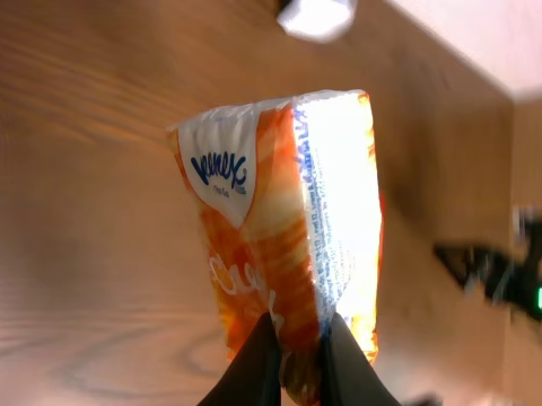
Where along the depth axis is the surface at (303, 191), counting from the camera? 77 mm
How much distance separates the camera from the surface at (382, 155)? 620 mm
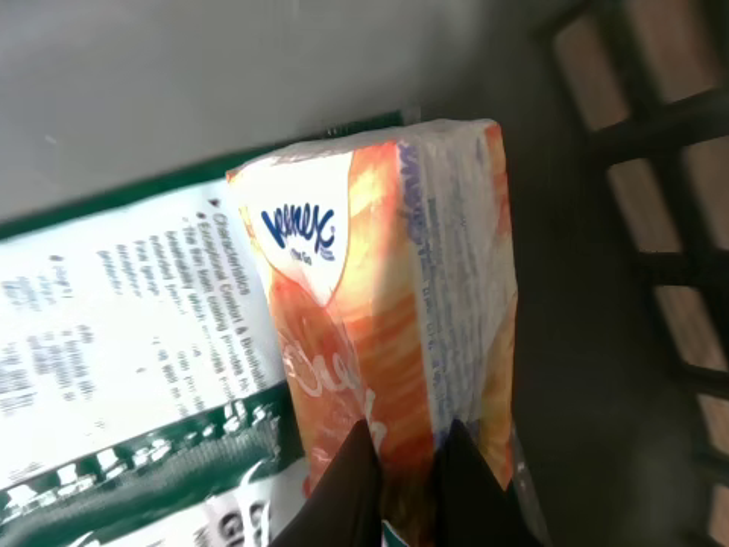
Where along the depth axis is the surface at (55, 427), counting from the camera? 110 mm
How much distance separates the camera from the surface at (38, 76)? 112 mm
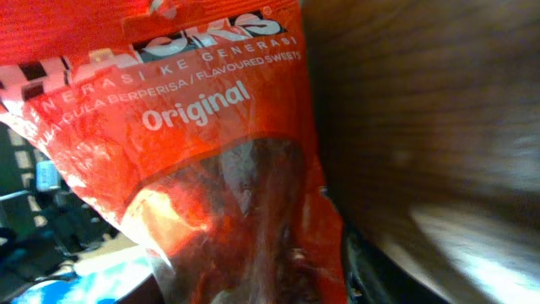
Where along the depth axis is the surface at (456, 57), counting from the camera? 63 mm
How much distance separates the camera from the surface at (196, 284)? 69 mm
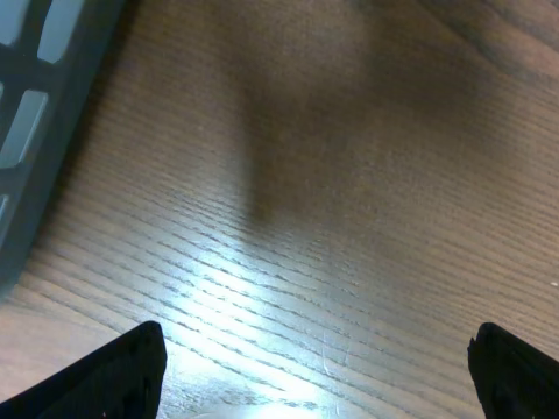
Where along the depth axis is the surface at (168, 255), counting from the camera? 183 mm
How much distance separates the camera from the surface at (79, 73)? 161 mm
